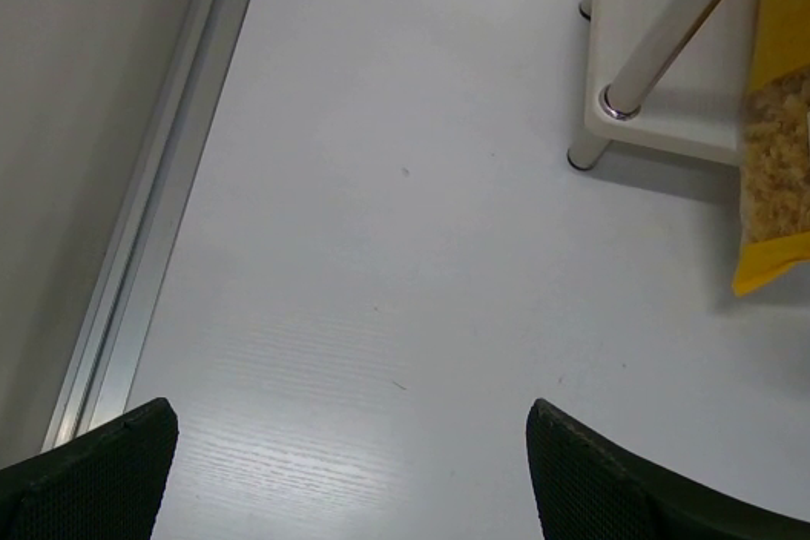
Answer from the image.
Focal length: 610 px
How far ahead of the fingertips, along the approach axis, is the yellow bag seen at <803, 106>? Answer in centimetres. Roughly 27.0 cm
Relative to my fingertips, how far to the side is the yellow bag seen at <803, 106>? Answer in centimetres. Right by 27.3 cm
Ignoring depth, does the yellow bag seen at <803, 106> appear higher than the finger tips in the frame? Yes
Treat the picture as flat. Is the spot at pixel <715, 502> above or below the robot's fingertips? Below
